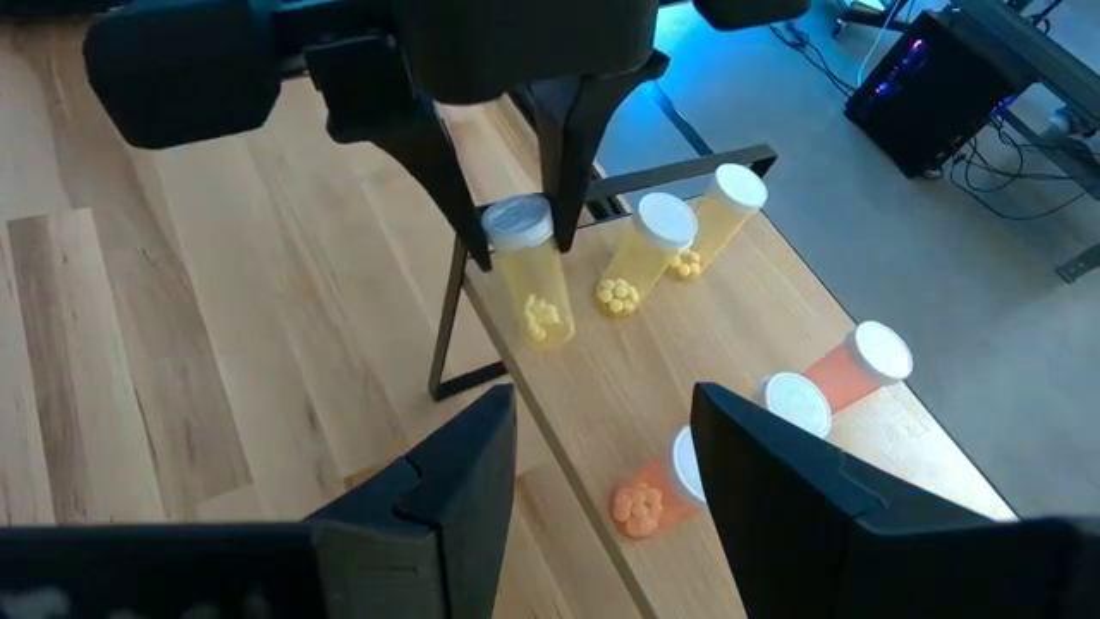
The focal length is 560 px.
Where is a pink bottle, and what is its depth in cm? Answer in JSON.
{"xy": [868, 361], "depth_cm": 21.9}
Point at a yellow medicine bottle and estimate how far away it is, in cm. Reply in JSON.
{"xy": [518, 222], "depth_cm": 19.9}
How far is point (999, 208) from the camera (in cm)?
242.9
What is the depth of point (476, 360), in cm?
40.5
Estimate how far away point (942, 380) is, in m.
1.797
